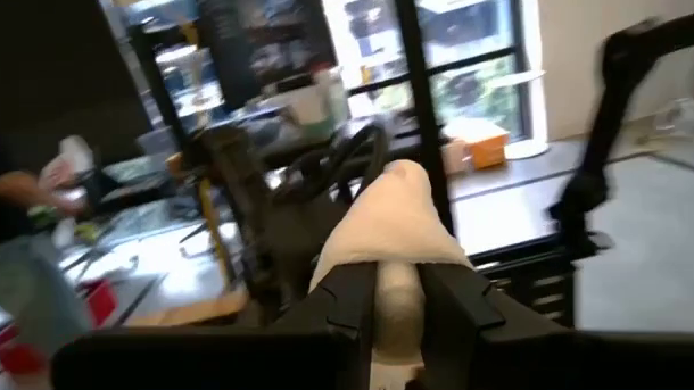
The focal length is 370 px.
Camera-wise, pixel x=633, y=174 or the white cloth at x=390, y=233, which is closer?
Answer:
white cloth at x=390, y=233
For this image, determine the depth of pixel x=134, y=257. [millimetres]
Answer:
3205
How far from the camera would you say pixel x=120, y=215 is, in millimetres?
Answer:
3331
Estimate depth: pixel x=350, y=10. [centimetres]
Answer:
305.4
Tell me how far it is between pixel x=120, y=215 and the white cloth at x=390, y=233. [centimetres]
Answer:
384.7
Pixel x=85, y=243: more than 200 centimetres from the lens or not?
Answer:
Yes.
